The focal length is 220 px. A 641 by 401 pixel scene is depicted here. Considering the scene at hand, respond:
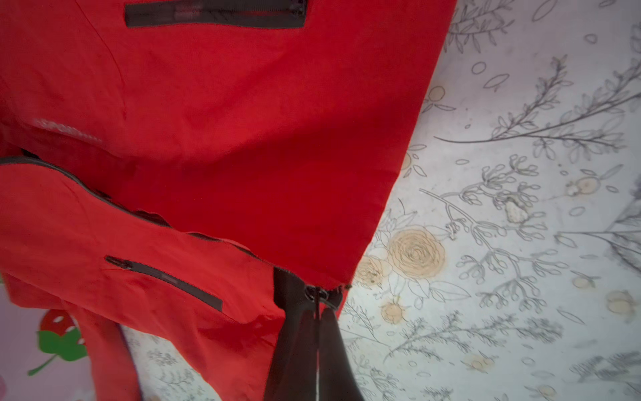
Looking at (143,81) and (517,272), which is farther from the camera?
(143,81)

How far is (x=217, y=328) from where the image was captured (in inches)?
10.43

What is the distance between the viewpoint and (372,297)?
193 millimetres

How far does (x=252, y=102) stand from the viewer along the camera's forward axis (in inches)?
6.56

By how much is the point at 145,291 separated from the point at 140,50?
10.93 inches

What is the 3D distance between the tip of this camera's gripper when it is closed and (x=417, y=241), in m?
0.103

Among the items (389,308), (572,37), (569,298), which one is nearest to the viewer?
(572,37)

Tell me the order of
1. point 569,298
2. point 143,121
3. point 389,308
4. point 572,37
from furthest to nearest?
point 143,121, point 389,308, point 569,298, point 572,37

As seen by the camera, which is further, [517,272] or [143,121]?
[143,121]

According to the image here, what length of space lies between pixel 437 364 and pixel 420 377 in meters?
0.022

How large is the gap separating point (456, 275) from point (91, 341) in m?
0.642

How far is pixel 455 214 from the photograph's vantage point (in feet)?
0.491

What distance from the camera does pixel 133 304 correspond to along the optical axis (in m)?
0.319

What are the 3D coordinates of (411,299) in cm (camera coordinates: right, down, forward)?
(7.5, 7.6, 17.9)

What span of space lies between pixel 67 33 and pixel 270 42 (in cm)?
21.5

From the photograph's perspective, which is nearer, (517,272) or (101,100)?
(517,272)

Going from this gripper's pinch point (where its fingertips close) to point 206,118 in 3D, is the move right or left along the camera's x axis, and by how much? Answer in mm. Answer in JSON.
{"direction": "left", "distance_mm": 91}

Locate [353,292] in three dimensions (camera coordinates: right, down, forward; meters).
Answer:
(0.032, 0.079, 0.201)

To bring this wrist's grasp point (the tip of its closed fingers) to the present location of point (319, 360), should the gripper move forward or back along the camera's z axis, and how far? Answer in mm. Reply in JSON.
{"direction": "back", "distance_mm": 27}

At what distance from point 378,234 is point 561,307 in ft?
0.381

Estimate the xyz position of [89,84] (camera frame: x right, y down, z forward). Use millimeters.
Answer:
(-228, -105, 225)

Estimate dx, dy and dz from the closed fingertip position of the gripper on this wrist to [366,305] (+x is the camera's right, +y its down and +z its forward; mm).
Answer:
(43, 38, 103)

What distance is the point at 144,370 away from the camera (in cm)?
47.3

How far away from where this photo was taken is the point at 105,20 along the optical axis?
0.191 meters

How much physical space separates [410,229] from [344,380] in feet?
0.402

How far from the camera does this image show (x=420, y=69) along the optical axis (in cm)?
13.3

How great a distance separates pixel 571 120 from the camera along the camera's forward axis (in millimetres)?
116
